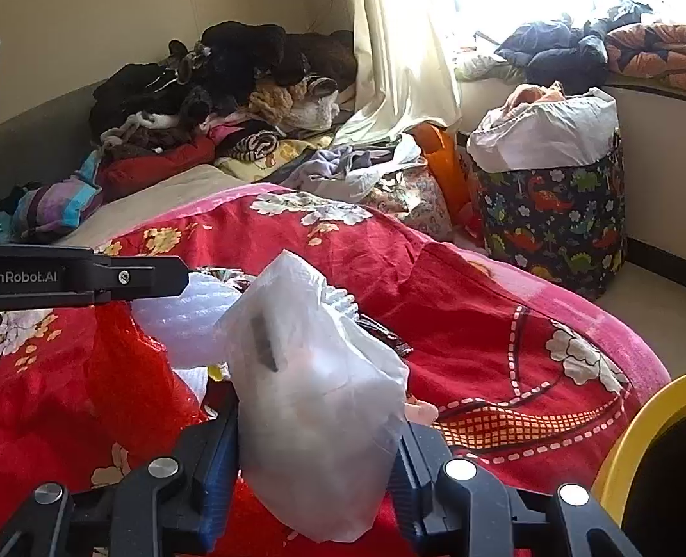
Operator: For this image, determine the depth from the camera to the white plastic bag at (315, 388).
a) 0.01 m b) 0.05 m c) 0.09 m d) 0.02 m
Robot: c
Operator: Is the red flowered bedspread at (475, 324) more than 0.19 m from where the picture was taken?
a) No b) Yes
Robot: b
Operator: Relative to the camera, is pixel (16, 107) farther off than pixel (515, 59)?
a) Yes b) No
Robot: a
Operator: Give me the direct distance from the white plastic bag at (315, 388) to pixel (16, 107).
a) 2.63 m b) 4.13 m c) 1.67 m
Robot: a
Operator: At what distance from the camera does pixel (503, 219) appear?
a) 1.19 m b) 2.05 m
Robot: a
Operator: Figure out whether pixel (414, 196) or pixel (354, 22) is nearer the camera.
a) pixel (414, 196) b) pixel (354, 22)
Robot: a
